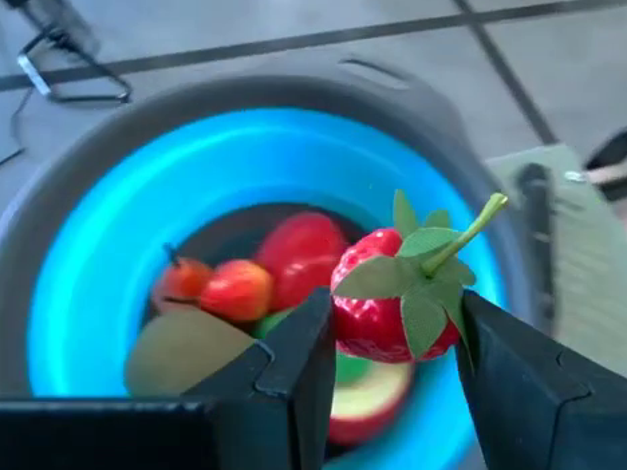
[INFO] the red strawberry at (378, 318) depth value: 0.094 m
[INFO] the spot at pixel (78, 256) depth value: 0.182 m
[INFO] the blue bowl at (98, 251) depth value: 0.188 m
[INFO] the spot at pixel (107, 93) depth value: 1.614 m
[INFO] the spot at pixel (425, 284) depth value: 0.094 m
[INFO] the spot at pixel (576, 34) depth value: 1.983 m
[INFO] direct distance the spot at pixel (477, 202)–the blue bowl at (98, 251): 0.163 m
